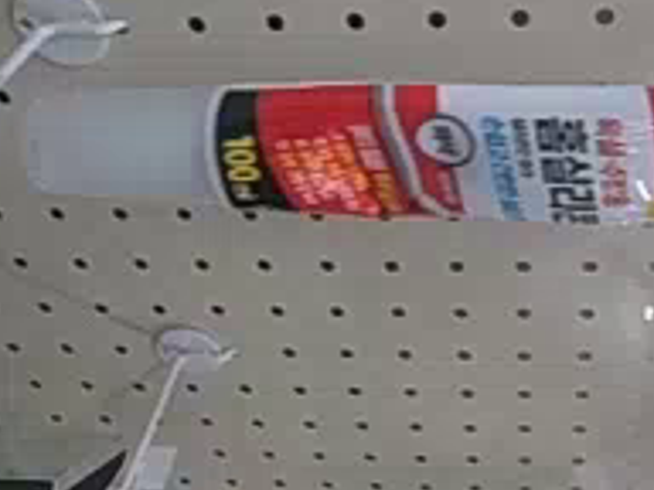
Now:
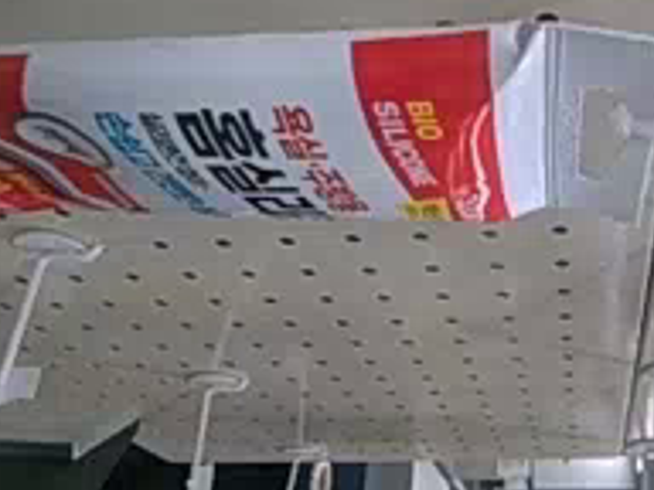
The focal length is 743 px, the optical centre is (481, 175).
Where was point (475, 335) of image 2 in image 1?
[542, 480]
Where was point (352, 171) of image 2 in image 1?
[634, 166]
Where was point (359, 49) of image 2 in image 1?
[649, 90]
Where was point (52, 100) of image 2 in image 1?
[454, 108]
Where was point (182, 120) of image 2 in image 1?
[537, 124]
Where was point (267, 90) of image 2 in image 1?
[594, 108]
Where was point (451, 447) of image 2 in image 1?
out of view
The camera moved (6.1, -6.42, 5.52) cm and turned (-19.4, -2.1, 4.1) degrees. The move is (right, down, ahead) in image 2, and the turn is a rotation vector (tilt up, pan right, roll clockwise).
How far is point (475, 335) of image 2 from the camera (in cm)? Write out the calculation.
Match in image 1: (542, 480)
Lens distortion: small
Without the rotation = (542, 480) rotated by (19.4, 2.1, -4.1) degrees = (576, 208)
Disparity in y = 208 - 335 = -127 px
Pixels from centre = 208 - 175 = 33 px
Depth = (focal length * move down - pixels from centre * move ahead) / disparity = (743 * (-6.42) - 33 * 5.52) / (-127) = (-4770.06 - 182.16) / (-127) = -4952.22 / (-127) = 39.0 cm
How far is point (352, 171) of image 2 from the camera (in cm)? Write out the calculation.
Match in image 1: (634, 166)
Lens distortion: small
Without the rotation = (634, 166) rotated by (19.4, 2.1, -4.1) degrees = (664, -111)
Disparity in x = 664 - 352 = 312 px
Pixels from centre = 664 - 481 = 183 px
Depth = (focal length * move right - pixels from centre * move ahead) / disparity = (743 * 6.1 - 183 * 5.52) / 312 = (4532.3 - 1010.16) / 312 = 3522.14 / 312 = 11.3 cm
